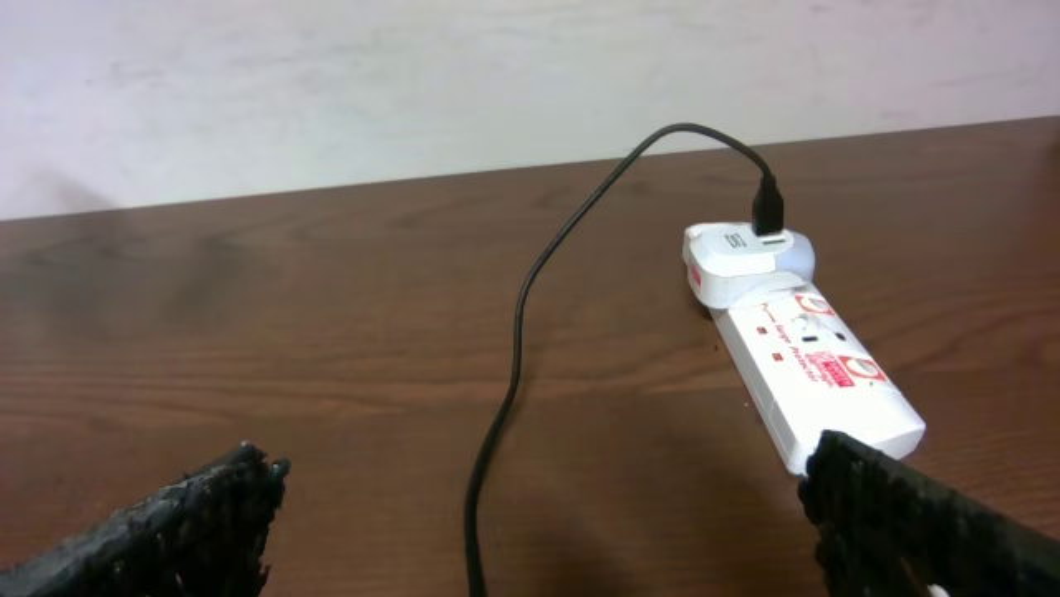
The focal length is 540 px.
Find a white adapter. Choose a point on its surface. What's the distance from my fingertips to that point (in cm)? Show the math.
Where the fingertips would meet: at (524, 493), depth ≈ 9.5 cm
White adapter: at (822, 388), depth ≈ 26.5 cm
Forward = object depth − fingertip depth = 26.5 − 9.5 = 17.0 cm
Right of the fingertips ≈ 14.8 cm
Down from the fingertips ≈ 1.1 cm
Total distance = √(forward² + right² + down²) = √(17.0² + 14.8² + 1.1²) = 22.6 cm
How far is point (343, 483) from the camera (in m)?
0.28
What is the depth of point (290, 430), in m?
0.32
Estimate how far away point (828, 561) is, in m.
0.09
